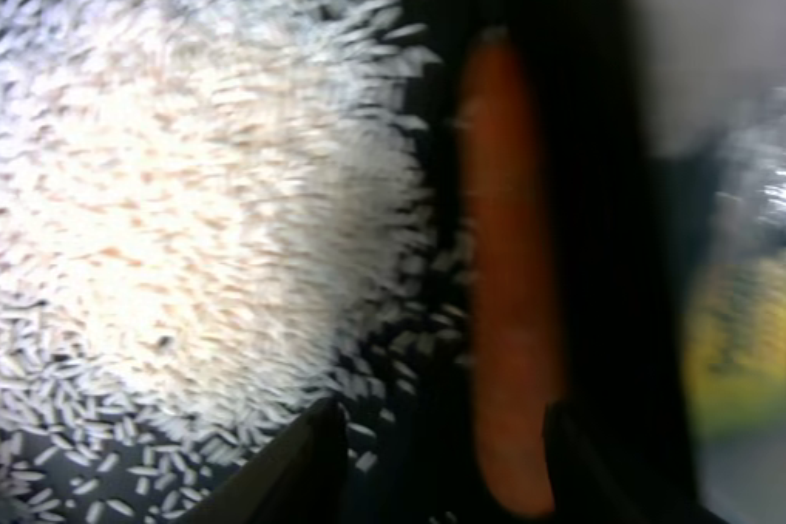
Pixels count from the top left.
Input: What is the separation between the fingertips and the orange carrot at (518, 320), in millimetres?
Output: 45
